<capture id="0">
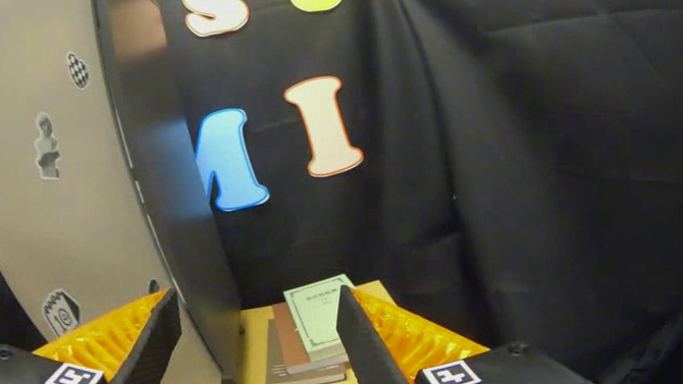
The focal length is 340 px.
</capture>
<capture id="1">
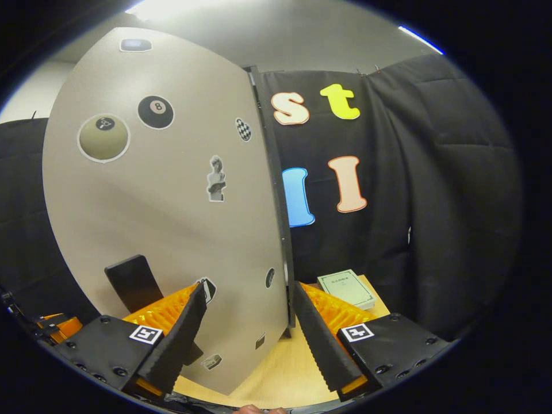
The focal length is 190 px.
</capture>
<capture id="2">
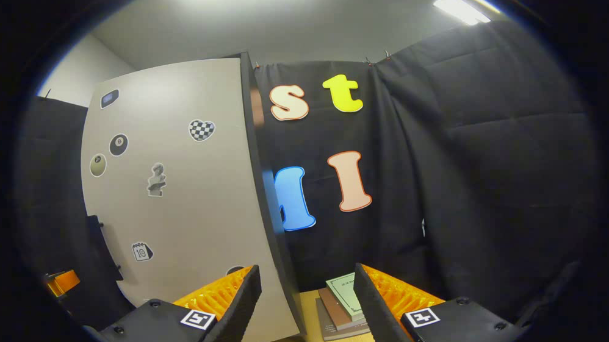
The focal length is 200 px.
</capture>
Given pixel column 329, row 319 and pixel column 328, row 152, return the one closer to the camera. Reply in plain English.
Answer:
Pixel column 329, row 319, by the look of it.
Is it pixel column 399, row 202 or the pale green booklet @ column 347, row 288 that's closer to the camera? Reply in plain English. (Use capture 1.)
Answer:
The pale green booklet @ column 347, row 288 is in front.
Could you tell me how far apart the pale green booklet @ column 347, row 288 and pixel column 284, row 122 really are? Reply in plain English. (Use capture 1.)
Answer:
approx 34 in
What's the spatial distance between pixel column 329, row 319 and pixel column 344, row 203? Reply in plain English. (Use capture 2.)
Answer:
Around 22 in.
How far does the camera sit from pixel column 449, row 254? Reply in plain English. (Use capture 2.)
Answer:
About 24 in from the camera.
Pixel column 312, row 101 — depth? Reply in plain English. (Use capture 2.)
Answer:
About 36 in.
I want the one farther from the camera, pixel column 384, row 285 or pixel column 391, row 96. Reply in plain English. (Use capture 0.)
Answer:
Pixel column 384, row 285.
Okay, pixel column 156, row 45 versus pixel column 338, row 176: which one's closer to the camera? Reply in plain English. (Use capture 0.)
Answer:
Pixel column 156, row 45 is closer.
